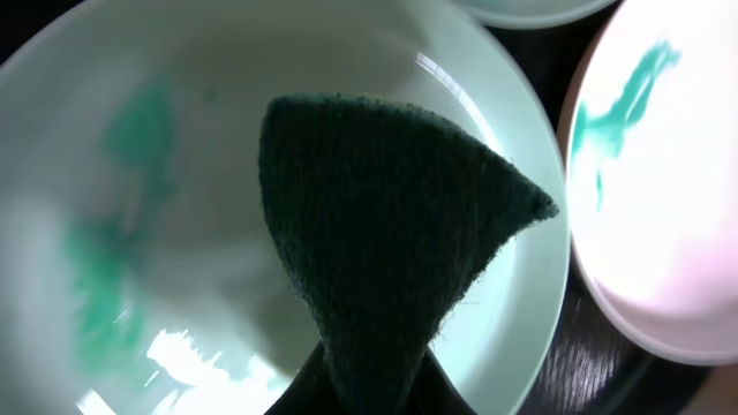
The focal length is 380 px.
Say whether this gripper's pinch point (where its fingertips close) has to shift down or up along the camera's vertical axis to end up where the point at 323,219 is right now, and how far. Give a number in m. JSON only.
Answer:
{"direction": "up", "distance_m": 0.032}

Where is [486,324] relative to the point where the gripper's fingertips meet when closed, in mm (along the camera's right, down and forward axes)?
(48, 14, 57)

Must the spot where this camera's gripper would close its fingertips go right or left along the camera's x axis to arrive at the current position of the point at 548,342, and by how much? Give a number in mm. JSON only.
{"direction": "right", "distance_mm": 73}

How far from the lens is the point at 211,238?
0.373 ft

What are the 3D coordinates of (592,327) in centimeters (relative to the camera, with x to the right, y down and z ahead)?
(10.7, 5.8, 18.0)

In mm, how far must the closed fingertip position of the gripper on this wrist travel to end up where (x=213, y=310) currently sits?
53

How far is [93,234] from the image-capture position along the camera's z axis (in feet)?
0.334

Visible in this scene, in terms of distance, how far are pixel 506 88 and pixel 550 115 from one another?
0.033 m

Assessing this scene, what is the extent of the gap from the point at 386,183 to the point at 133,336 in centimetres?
9.6

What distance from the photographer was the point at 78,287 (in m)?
0.102

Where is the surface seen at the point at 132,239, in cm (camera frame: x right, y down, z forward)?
(-6.8, 0.9, 10.6)

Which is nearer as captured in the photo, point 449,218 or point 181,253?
point 449,218

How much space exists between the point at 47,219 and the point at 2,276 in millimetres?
17

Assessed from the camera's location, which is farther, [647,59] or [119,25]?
[647,59]

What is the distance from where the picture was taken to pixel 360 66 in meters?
0.120

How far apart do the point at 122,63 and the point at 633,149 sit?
191mm

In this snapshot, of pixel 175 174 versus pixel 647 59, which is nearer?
pixel 175 174

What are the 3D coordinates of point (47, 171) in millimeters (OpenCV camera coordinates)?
(-82, -9, 94)

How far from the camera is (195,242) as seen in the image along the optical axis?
11.2 centimetres

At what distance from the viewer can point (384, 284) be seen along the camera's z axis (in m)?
0.061

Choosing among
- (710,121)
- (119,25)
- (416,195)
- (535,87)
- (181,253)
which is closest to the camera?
(416,195)

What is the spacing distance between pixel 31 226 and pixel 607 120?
0.649ft

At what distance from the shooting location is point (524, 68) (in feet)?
0.466

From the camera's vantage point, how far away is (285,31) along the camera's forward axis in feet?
0.358

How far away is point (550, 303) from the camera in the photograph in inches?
5.92

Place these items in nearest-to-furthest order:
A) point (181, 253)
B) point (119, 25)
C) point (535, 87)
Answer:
1. point (119, 25)
2. point (181, 253)
3. point (535, 87)

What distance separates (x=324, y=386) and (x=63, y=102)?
91 mm
